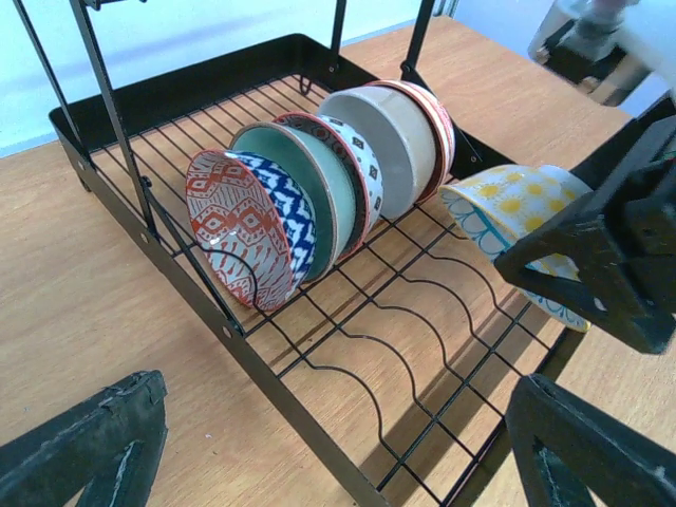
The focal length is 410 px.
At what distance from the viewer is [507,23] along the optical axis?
0.677 metres

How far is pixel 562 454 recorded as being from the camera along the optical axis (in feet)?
0.239

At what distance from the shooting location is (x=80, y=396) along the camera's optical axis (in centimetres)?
27.0

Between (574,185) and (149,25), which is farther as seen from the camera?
(149,25)

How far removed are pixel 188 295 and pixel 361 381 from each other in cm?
13.9

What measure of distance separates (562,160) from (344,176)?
0.352 m

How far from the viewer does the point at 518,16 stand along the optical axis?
2.167 feet

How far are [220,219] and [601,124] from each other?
0.531 metres

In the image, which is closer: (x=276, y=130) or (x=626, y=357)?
(x=276, y=130)

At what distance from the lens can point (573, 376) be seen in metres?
0.323

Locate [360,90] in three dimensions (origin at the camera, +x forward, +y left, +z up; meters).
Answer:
(0.322, -0.020, 0.125)

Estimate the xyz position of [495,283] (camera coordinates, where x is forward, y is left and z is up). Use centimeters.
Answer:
(36.7, -14.4, -3.0)

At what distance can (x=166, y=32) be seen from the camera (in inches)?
17.28

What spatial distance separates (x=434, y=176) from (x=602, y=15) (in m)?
0.223

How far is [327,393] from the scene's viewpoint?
292 millimetres

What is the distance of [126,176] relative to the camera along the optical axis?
0.385 meters

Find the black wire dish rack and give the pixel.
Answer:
(227, 333)

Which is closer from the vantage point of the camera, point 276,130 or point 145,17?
point 276,130
